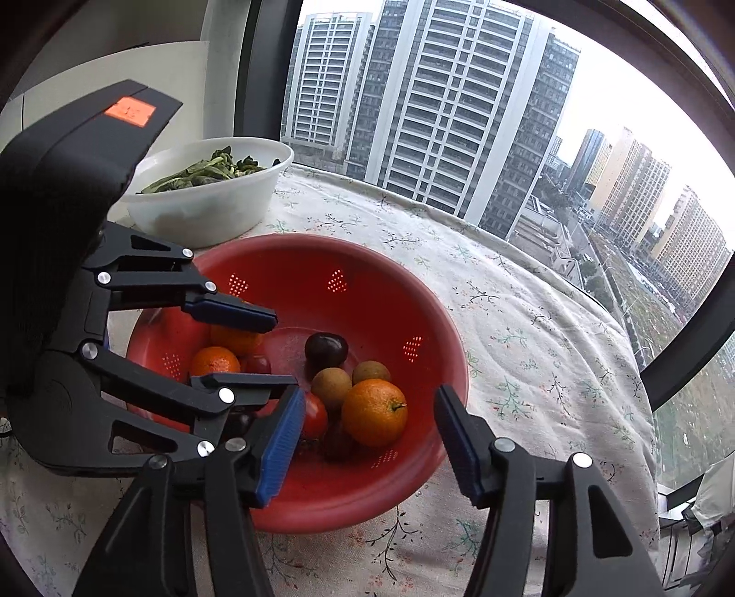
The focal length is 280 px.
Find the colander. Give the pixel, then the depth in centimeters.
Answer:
(441, 340), 17.2 centimeters

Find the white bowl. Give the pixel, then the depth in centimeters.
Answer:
[207, 211], 23.0 centimeters

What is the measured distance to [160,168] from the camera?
0.905 ft

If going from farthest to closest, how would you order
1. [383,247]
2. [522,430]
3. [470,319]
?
[383,247], [470,319], [522,430]

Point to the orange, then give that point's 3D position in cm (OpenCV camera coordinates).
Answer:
(375, 412), at (0.4, 4.9, 14.2)

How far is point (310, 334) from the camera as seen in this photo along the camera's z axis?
218 millimetres

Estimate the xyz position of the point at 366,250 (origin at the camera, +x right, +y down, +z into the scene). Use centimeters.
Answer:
(0.0, -5.4, 21.7)

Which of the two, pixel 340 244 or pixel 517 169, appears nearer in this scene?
pixel 340 244

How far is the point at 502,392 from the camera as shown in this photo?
0.218 m

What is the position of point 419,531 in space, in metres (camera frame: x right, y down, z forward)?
(0.031, 0.127, 0.132)

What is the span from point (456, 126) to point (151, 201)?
20.90 inches

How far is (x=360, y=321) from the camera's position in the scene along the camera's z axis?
21.8 centimetres

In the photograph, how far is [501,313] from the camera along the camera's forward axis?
0.293m

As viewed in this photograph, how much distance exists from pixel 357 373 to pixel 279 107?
0.636 m

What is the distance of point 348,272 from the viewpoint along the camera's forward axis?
21.7 centimetres

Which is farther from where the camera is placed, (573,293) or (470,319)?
(573,293)

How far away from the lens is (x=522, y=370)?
241 mm

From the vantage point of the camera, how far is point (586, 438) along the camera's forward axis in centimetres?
19.3

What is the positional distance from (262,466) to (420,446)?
0.265 feet

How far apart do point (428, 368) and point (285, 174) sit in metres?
0.449
